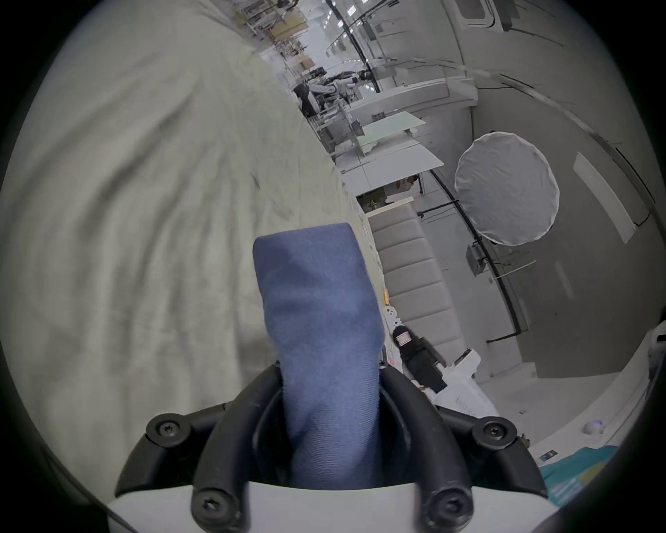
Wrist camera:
[request] Give me the range from the camera to the surface at [419, 289].
[reply] Roughly 1040 mm.
[request] Give me the range from the camera to the surface at [346, 164].
[reply] Roughly 3662 mm.
[request] Give me the range from the camera to the surface at [294, 176].
[reply] Roughly 413 mm.
[request] Give me the range from the camera to the surface at [357, 191].
[reply] Roughly 2972 mm.
[request] Give me the range from the camera to the surface at [213, 344].
[reply] Roughly 137 mm.
[request] Give me the range from the camera to the surface at [209, 392].
[reply] Roughly 114 mm.
[request] Measure how far the surface at [209, 392] and the surface at [357, 191] are from each other.
[reply] About 3175 mm apart.
[request] What's the depth of the surface at [375, 234] in this frame?
[reply] About 1332 mm from the camera.
